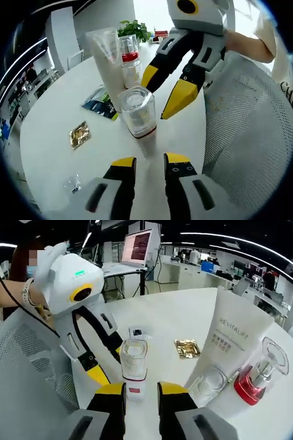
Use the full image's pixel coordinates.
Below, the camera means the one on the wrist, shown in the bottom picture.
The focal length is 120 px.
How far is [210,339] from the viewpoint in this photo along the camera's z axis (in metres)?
0.106

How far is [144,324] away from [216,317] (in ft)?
0.936

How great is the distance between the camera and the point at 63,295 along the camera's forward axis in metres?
0.087

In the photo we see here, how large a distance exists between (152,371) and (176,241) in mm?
5889

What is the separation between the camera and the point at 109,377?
0.703 feet

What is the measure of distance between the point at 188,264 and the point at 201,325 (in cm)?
355.2

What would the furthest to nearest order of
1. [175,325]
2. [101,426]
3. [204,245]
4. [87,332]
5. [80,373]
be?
[204,245] > [175,325] > [87,332] > [80,373] > [101,426]

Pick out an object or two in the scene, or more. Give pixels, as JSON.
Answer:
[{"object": "red collar", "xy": [248, 391]}]

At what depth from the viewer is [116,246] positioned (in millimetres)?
4386

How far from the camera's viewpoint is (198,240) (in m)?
3.783

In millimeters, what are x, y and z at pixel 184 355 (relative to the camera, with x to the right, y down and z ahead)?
(91, 61, 268)

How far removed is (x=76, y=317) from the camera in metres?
0.170

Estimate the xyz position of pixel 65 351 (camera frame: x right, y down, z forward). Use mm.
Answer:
(-106, 29, 126)

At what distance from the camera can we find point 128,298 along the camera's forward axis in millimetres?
550

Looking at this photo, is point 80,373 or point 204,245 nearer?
point 80,373

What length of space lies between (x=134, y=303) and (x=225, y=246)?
5832 mm

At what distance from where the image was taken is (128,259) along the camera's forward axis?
2.220 ft

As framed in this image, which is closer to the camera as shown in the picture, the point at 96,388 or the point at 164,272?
the point at 96,388
